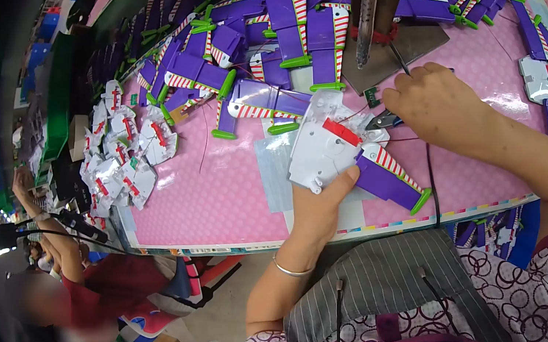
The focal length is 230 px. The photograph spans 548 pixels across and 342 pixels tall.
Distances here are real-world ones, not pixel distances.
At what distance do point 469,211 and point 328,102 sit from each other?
0.822 feet

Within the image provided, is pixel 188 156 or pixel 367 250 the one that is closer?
pixel 367 250

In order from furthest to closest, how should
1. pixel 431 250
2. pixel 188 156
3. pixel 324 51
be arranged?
pixel 188 156 → pixel 324 51 → pixel 431 250

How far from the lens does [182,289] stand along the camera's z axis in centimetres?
81.2

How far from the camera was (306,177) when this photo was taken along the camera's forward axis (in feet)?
0.815

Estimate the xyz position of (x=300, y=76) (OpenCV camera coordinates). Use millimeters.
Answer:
(32, -130, 293)

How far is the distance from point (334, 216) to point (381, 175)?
0.245 ft

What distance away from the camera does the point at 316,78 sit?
264 mm

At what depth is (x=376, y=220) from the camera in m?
0.286

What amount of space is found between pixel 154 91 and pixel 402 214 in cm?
45.2

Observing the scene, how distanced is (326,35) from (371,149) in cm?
15.8

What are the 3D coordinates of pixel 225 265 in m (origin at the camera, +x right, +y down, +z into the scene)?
(-0.253, 0.454, 1.027)

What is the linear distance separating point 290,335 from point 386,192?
8.14 inches

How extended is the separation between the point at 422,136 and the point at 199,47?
32.1 cm

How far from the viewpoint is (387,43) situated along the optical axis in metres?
0.215

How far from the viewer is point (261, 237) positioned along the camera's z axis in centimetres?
35.8

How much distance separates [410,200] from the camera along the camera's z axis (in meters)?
0.255

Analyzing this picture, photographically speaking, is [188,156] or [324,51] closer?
[324,51]

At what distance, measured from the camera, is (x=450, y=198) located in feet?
0.785

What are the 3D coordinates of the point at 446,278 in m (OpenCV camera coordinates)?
(0.182, 0.116, 0.171)

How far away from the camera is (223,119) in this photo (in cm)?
33.8

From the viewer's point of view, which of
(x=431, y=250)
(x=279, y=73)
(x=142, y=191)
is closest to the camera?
(x=431, y=250)

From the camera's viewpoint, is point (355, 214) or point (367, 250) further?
point (355, 214)
